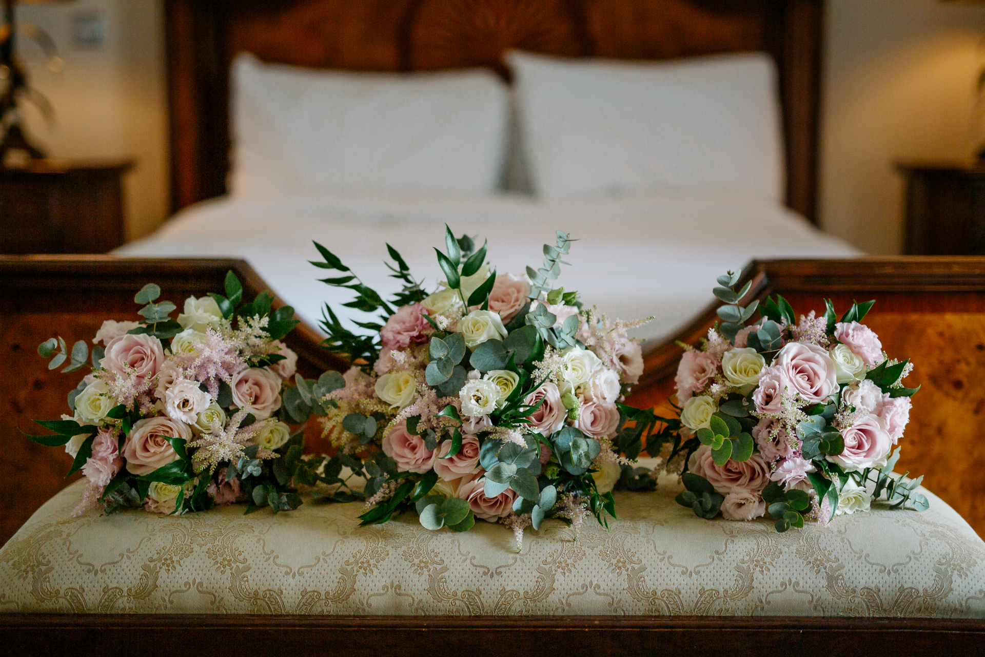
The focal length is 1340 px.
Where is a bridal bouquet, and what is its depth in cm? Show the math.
Pixel: (485, 395)
Endpoints: (325, 345), (638, 439)
Size in the image = √((638 - 325)² + (439 - 345)²) = 327 px
True size ≈ 32.1 cm
Depth = focal length × true size / size in the image = 1340 × 32.1 / 327 = 131.5 cm
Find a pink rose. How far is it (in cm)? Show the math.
Pixel: (730, 471)
Endpoints: (688, 463), (768, 479)
Size in the image = √((768 - 688)² + (479 - 463)²) = 82 px
True size ≈ 8.2 cm
Depth = focal length × true size / size in the image = 1340 × 8.2 / 82 = 134.0 cm
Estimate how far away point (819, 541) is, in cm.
129.2
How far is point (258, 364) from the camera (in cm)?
139.0
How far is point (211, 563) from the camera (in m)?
1.28
